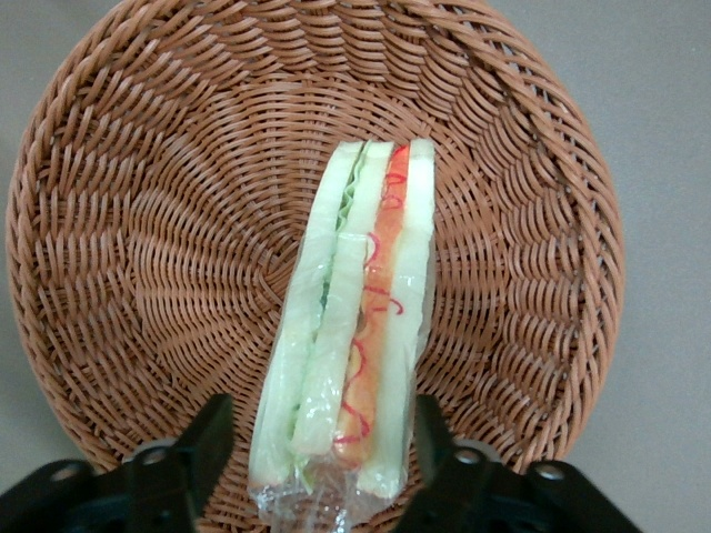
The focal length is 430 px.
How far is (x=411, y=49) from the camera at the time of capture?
18.9 centimetres

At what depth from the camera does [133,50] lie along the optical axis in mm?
196

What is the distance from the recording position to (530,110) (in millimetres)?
168

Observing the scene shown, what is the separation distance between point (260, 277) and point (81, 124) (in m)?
0.115

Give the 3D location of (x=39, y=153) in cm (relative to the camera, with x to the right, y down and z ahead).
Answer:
(-15.3, -5.7, 20.6)

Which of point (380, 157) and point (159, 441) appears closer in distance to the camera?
point (380, 157)

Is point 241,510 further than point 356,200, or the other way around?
point 241,510

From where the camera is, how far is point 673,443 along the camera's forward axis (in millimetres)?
240

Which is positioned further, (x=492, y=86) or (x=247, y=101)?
(x=247, y=101)

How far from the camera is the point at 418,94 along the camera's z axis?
0.694 ft

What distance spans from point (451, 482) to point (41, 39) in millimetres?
317

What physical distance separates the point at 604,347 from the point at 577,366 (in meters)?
0.014

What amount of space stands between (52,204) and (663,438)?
1.157 ft

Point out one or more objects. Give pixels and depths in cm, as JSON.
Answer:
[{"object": "sandwich", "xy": [356, 366], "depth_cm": 14.0}, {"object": "basket", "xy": [144, 245], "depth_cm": 25.3}]

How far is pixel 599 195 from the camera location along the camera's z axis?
0.170 meters

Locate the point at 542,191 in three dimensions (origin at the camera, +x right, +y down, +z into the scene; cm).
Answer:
(8.1, -3.5, 18.8)

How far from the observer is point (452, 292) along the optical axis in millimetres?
226

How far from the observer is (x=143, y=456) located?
0.361ft
